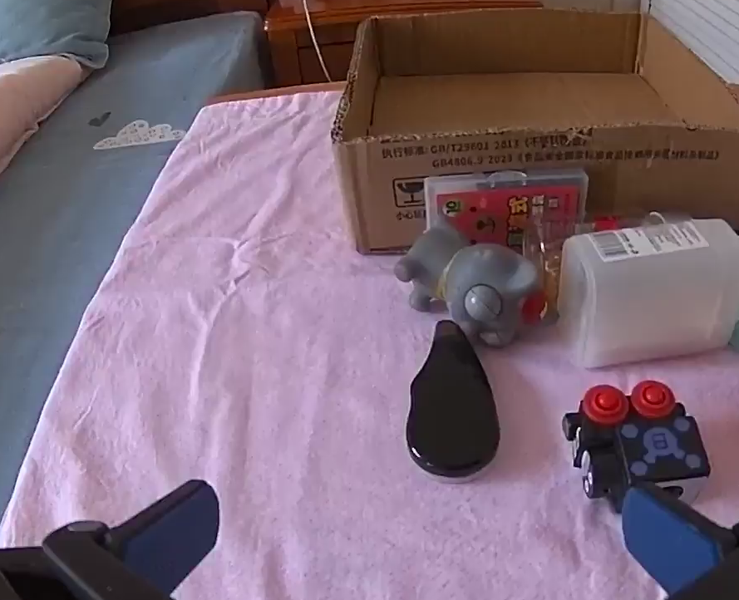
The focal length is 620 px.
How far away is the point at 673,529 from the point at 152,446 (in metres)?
0.24

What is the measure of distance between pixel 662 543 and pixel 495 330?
18.6 cm

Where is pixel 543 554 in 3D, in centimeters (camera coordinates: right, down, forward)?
(6.6, 9.8, 21.9)

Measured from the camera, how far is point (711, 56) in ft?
3.21

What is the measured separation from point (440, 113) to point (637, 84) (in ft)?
0.62

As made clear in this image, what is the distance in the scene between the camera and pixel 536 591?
208mm

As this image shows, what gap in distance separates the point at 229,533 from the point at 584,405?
6.20 inches

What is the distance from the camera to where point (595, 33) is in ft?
1.61

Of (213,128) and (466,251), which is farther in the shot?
(213,128)

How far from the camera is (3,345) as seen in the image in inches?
18.69

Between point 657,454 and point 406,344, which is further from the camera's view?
point 406,344

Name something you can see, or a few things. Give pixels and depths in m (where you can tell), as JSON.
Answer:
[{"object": "red card case", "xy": [504, 202], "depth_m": 0.323}, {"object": "grey elephant toy", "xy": [471, 285], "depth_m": 0.281}, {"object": "wooden nightstand", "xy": [405, 7]}, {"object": "black toy train", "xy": [638, 447], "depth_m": 0.219}, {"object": "white plastic container", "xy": [654, 293], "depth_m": 0.250}]

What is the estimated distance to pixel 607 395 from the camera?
0.779 ft

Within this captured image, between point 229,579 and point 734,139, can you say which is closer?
point 229,579

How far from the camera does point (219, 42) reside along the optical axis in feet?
3.18

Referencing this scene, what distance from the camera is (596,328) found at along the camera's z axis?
0.26 m

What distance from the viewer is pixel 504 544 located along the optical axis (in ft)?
0.74

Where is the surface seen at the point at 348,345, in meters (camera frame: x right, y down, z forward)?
(-0.011, 0.023, 0.317)
